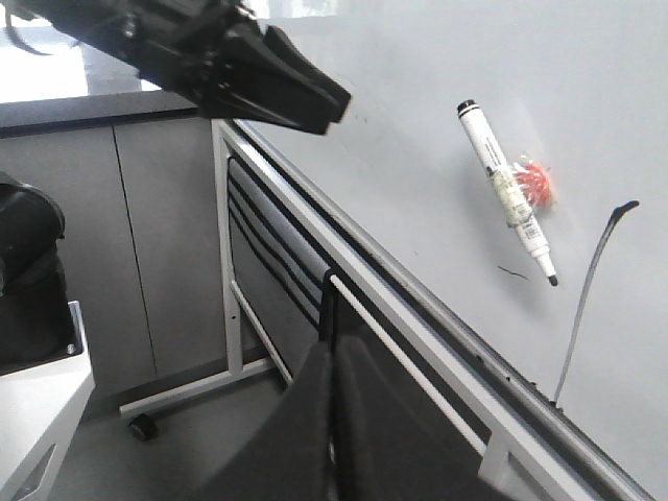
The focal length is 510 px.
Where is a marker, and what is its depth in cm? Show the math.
Position in the image: (520, 216)
Opposite edges: (466, 102), (552, 285)
Apparent size = sqrt((552 - 466)**2 + (285 - 102)**2) = 202 px
Actual size ~ 13.7 cm
Depth = focal length * actual size / apparent size = 510 * 13.7 / 202 = 34.6 cm
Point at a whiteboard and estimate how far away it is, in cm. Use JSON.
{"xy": [567, 77], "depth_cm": 30.2}
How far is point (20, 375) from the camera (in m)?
0.47
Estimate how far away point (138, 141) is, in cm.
93.1
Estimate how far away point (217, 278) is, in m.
1.17
